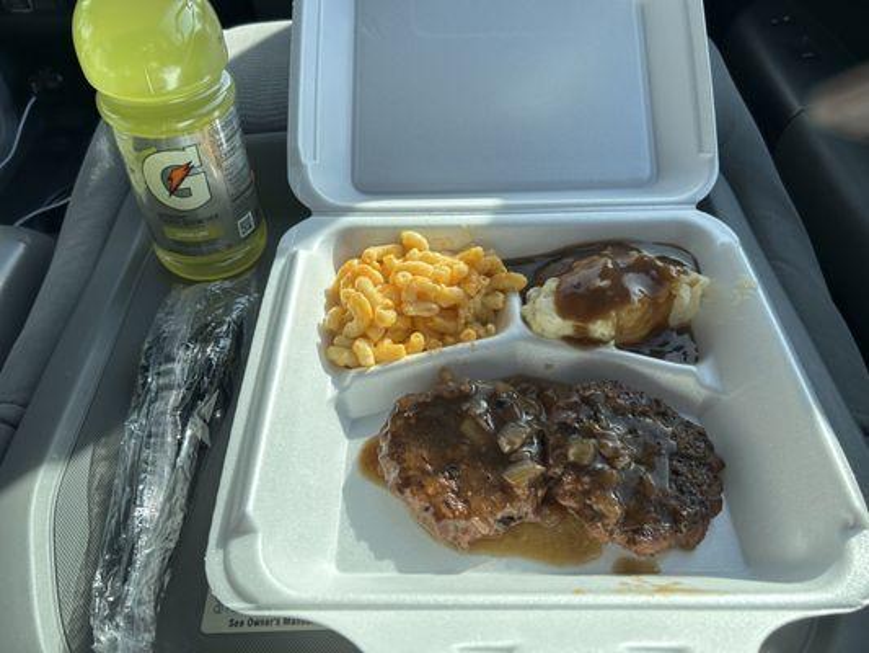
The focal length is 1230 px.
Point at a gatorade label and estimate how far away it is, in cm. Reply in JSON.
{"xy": [194, 186], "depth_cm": 64.9}
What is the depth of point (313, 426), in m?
0.634
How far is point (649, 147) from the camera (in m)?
0.712
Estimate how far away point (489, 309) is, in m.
0.680
